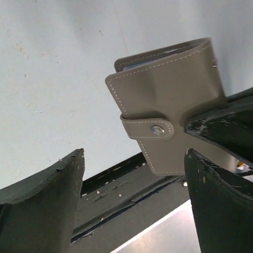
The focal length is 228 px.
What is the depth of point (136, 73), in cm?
15.9
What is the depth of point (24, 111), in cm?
26.7
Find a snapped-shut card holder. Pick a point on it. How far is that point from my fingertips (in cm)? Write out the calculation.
Where the fingertips would meet: pixel (133, 155), depth ≈ 14.9 cm
Snapped-shut card holder: pixel (169, 95), depth ≈ 16.1 cm
Forward = object depth − fingertip depth = 16.1 − 14.9 = 1.2 cm
Right of the fingertips ≈ 2.5 cm
Down from the fingertips ≈ -4.1 cm
Straight-line distance = √(forward² + right² + down²) = √(1.2² + 2.5² + (-4.1)²) = 4.9 cm
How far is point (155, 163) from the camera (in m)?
0.20
